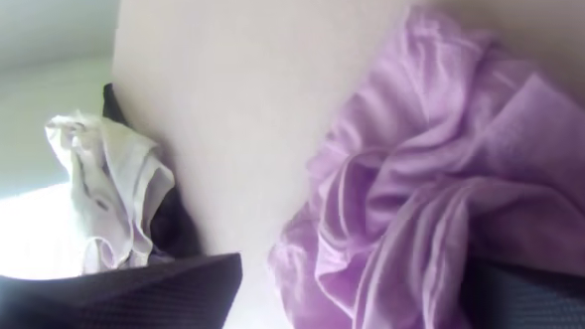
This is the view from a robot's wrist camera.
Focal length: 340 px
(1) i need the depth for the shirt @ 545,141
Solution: Around 0.078 m
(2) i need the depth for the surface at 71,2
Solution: Around 1.066 m
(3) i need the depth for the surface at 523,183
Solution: Around 0.078 m
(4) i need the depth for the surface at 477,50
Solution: Around 0.091 m
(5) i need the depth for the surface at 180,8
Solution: Around 0.264 m
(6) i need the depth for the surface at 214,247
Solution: Around 0.294 m
